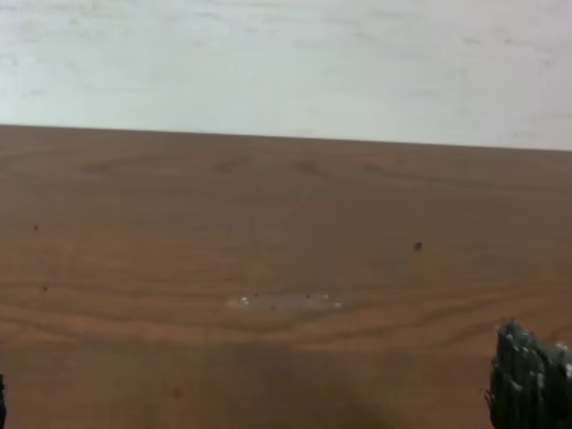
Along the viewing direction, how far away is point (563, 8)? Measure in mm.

About 562 millimeters.

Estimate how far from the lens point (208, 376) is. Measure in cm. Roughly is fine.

About 29 centimeters.

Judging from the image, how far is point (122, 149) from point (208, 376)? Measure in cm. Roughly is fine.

About 33 centimeters.

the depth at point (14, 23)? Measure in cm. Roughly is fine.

About 51 centimeters.

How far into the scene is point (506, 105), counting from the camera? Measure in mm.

About 612 millimeters.

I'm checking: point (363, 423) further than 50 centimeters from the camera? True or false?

False.

